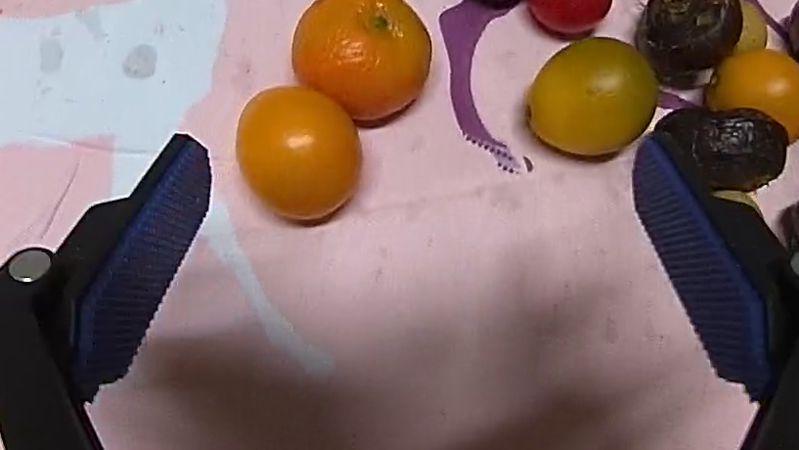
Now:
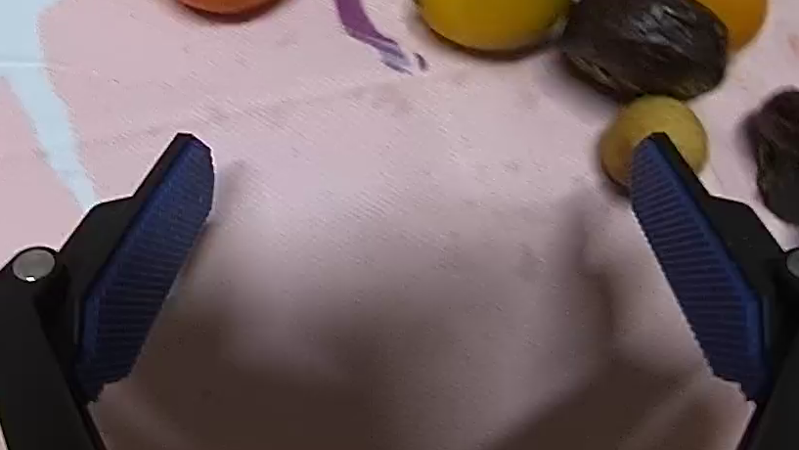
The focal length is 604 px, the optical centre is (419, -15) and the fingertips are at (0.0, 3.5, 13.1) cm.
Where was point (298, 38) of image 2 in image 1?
[426, 143]
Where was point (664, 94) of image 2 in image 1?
[728, 188]
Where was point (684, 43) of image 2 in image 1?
[745, 145]
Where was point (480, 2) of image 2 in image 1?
[583, 120]
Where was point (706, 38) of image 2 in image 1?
[763, 139]
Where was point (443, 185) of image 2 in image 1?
[544, 267]
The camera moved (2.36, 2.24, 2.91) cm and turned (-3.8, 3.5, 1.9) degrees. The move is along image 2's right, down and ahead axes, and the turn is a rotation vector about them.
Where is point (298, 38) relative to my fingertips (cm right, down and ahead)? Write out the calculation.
In image 1: (426, 143)
Lens distortion: small
Corrected for the turn = (426, 143) rotated by (3.8, -3.5, -1.9) degrees = (394, 101)
Shift in x = 394 - 298 = 96 px
Pixels from centre = 394 - 419 = -25 px
Depth = (focal length * move right - pixels from centre * move ahead) / shift = (604 * 2.36 - (-25) * 2.91) / 96 = (1425.44 - (-72.75)) / 96 = 1498.19 / 96 = 15.6 cm
Right of the camera = (x - centre x) * depth / focal length = (298 - 419) * 15.6 / 604 = -3.1 cm
Down from the camera = (y - centre y) * depth / focal length = (38 - (-15)) * 15.6 / 604 = 1.4 cm
Offset = (right, down, depth) - fingertips = (-3.1, 1.4, 15.6) - (0.0, 3.5, 13.1) = (-3.1, -2.1, 2.5) cm
Between the fingers? no
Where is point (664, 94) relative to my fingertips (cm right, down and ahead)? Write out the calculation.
In image 1: (728, 188)
Lens distortion: too large to triangulate
Depth by eye: about 13.8 cm
Right of the camera: about 6.0 cm
Down from the camera: about 2.7 cm
Offset = (right, down, depth) - fingertips = (6.0, 2.7, 13.8) - (0.0, 3.5, 13.1) = (6.0, -0.8, 0.7) cm
Between the fingers? no
